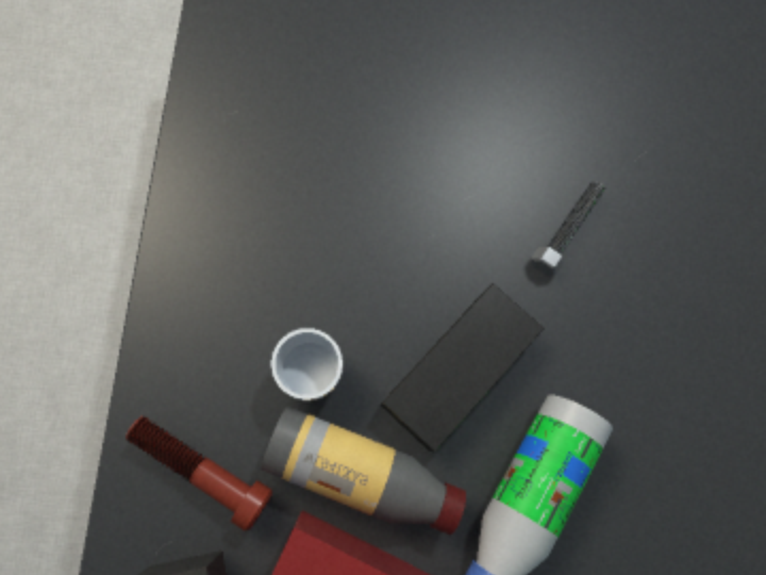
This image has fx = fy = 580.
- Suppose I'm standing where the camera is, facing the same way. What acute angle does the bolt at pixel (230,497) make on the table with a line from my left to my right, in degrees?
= 31
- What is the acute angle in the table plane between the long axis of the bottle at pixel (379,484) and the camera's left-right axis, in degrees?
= 21
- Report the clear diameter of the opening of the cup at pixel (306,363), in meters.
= 0.04
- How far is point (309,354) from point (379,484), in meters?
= 0.10
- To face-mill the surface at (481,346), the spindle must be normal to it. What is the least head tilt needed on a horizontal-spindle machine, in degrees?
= 90
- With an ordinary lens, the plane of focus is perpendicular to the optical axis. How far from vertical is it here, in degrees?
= 75
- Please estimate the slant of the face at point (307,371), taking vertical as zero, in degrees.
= 90
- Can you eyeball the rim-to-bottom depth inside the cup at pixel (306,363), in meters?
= 0.03
